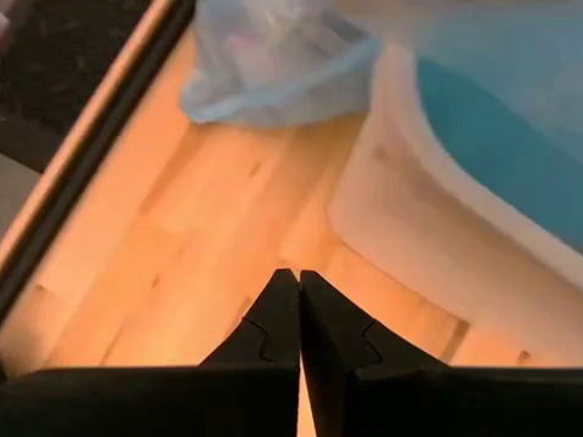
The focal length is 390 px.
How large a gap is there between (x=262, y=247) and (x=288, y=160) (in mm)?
81

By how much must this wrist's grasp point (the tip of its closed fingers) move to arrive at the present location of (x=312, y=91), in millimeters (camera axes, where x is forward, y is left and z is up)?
(214, -14, 124)

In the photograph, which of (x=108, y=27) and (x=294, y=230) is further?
(x=108, y=27)

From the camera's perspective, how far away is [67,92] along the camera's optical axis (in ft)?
2.040

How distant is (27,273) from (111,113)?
167 mm

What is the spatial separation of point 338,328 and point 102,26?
73.4 cm

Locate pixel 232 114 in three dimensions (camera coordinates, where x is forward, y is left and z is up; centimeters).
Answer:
(34.4, 5.2, 9.1)

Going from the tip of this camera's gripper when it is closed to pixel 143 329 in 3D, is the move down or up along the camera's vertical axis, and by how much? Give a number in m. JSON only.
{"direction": "down", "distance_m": 0.079}

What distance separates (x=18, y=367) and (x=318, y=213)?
306 mm

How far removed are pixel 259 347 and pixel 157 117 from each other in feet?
1.118

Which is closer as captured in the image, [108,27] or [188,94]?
[188,94]

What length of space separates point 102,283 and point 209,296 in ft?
0.326

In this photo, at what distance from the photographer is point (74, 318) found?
34.3 cm

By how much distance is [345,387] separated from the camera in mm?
66

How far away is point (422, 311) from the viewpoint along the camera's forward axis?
347mm

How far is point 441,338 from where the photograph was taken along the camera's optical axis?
34.6 centimetres

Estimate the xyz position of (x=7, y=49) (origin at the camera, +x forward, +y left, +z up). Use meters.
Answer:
(0.631, 0.478, 0.286)

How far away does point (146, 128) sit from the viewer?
0.360 meters

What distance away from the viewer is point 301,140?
1.180ft

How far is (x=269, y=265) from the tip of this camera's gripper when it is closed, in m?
0.242

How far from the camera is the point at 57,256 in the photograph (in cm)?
34.8

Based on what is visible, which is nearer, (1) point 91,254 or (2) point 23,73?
(1) point 91,254

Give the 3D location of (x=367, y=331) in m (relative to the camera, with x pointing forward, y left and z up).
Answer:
(0.071, -0.013, -0.020)

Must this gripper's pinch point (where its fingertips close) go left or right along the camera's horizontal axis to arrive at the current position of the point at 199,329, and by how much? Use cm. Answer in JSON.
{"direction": "left", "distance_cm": 8.5}

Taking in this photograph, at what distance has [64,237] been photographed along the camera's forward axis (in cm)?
35.0
